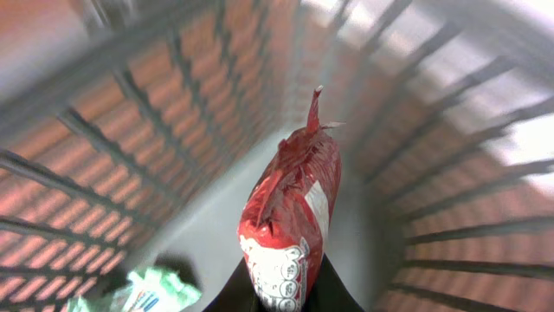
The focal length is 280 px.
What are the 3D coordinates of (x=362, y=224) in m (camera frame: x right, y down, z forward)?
(0.102, 0.082, 0.344)

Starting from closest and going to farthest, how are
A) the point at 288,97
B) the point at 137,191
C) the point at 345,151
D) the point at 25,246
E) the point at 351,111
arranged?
the point at 25,246
the point at 137,191
the point at 351,111
the point at 288,97
the point at 345,151

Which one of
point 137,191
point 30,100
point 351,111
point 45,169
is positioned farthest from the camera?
point 351,111

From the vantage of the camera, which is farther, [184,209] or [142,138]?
[184,209]

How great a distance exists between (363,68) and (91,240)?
0.915ft

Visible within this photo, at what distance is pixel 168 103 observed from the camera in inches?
7.84

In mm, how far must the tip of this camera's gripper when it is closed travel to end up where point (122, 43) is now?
135

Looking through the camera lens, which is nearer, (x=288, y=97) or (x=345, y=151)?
(x=288, y=97)

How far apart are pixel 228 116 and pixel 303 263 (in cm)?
22.2

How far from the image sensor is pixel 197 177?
302 millimetres

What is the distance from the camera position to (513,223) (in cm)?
20.1

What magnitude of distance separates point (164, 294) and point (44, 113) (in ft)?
0.674

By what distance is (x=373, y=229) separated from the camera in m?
0.343

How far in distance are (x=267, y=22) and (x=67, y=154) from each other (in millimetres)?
167

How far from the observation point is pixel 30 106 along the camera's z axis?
13.4cm

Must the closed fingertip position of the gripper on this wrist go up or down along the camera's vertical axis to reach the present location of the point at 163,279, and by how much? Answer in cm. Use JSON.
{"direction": "down", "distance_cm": 8.8}

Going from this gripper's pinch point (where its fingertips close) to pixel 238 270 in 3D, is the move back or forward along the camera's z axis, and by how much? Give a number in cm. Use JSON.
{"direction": "back", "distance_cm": 2.3}

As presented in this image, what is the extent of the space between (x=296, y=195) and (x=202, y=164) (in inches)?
9.33

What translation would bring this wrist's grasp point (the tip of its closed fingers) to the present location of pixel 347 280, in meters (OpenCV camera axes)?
(0.079, 0.108, 0.227)

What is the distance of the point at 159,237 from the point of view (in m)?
0.320

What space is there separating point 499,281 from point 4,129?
0.306 meters

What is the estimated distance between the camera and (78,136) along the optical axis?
0.534ft

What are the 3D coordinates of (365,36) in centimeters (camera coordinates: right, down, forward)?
(6.8, -9.5, 22.1)

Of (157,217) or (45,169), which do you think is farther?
(157,217)

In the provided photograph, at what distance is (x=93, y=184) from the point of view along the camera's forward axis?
197 millimetres

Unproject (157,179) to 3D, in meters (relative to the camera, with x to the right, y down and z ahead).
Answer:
(-0.109, 0.020, 0.250)

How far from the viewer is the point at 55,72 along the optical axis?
13.3 centimetres
